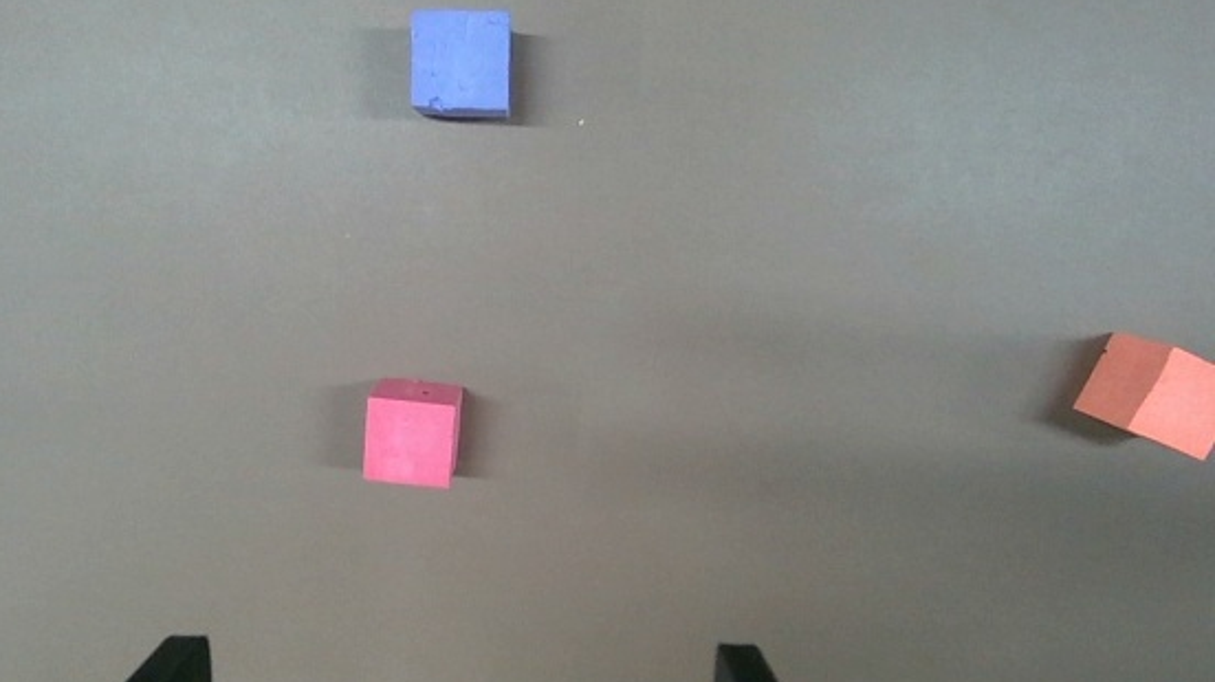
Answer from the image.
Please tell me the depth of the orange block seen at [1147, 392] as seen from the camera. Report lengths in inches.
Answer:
22.3 inches
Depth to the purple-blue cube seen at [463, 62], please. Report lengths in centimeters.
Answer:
53.1 centimeters
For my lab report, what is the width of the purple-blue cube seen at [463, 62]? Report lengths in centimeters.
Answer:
6.5 centimeters
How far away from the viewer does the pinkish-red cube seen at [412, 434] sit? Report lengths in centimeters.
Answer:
58.1 centimeters
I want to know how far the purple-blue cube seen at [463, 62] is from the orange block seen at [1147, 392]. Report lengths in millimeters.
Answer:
503 millimeters
